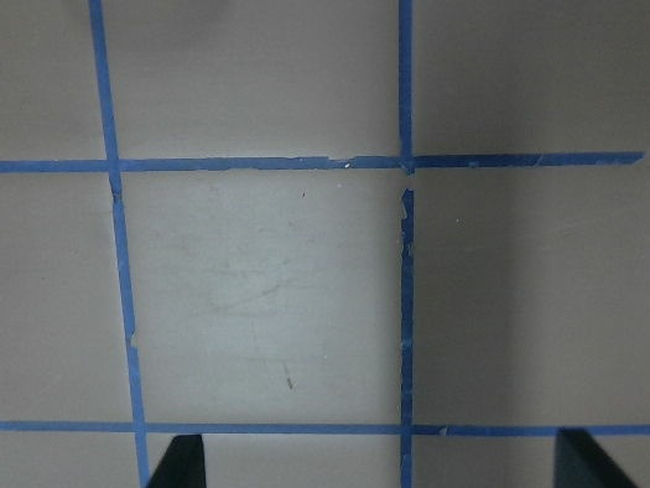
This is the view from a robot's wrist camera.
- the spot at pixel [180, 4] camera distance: 44.0 centimeters
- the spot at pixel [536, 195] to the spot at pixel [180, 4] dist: 31.6 centimeters
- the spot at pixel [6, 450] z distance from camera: 53.3 centimeters
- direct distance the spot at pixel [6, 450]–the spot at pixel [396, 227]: 41.3 centimeters
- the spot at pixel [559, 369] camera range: 49.0 centimeters
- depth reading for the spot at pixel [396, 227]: 47.0 centimeters
